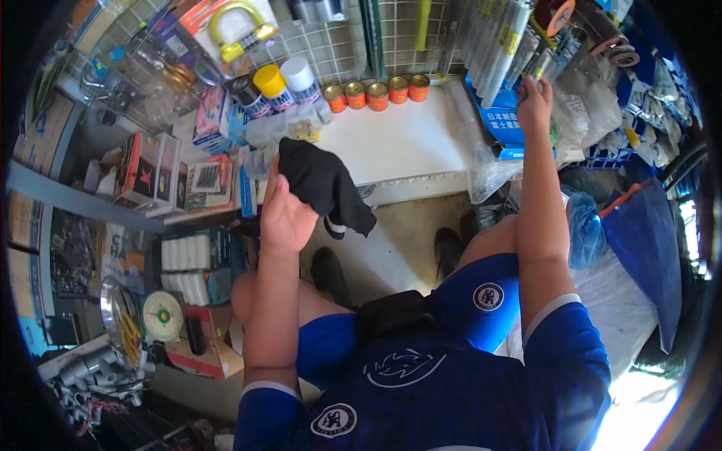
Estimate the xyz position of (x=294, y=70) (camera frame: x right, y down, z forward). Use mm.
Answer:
(-146, -325, 414)

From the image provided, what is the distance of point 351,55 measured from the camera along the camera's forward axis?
480mm

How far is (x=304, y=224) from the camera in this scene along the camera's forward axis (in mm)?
339

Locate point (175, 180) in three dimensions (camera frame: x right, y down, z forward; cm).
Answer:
(-58.1, -12.4, 54.4)

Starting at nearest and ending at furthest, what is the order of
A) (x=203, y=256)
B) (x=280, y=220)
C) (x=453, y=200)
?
(x=280, y=220) → (x=203, y=256) → (x=453, y=200)

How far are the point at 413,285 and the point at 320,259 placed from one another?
377mm

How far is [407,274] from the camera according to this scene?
2.889 feet

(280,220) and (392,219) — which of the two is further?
(392,219)

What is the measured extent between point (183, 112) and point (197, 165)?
18.5 centimetres

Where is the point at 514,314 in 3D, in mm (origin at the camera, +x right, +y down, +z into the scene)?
(316, 196, 375)

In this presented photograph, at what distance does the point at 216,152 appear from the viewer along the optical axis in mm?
577

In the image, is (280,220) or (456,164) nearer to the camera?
(280,220)

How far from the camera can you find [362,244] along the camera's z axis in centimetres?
94.9

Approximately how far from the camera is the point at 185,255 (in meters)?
0.509

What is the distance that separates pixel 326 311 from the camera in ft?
1.553

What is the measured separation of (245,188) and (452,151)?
558 millimetres

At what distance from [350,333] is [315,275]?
1.427ft

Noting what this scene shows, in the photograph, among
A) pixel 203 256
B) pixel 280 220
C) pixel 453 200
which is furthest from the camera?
pixel 453 200

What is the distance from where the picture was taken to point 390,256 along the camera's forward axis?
904 mm

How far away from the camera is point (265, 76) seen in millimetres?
409

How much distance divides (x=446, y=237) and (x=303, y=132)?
0.621m

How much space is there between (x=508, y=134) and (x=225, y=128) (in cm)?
73.5

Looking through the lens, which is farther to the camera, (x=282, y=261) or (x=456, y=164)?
(x=456, y=164)
